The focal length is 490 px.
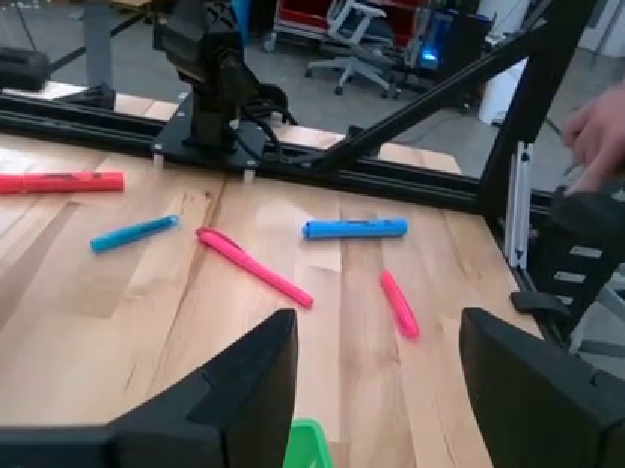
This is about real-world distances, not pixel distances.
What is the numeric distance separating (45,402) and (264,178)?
1.192 feet

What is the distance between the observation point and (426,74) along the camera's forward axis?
12.681 feet

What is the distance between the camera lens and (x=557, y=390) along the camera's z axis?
2.59 inches

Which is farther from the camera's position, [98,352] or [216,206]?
[216,206]

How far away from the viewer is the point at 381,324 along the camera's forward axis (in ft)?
1.404

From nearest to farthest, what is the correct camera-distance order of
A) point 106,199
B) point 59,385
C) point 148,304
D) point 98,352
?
point 59,385 → point 98,352 → point 148,304 → point 106,199

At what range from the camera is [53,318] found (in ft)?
1.218

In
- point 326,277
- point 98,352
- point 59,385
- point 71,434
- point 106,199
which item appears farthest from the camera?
point 106,199

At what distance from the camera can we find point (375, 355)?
0.395 m

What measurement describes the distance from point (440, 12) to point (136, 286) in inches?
151.13

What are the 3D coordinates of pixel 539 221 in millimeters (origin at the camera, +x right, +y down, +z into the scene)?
(304, -16, 635)

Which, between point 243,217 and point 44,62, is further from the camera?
point 243,217

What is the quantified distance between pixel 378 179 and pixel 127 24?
3.583 m

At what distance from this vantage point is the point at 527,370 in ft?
0.241

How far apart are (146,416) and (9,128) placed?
64.3cm

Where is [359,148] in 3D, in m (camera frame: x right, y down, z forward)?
(0.058, -0.105, 0.600)

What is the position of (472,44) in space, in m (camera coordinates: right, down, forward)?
(1.197, -1.419, 3.619)

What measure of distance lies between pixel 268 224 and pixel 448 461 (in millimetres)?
298

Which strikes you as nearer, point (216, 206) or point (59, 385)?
point (59, 385)

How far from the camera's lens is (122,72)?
2921 millimetres

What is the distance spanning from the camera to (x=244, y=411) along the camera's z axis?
0.214ft

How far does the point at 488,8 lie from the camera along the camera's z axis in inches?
141.08

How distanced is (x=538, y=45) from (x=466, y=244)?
9.13 inches
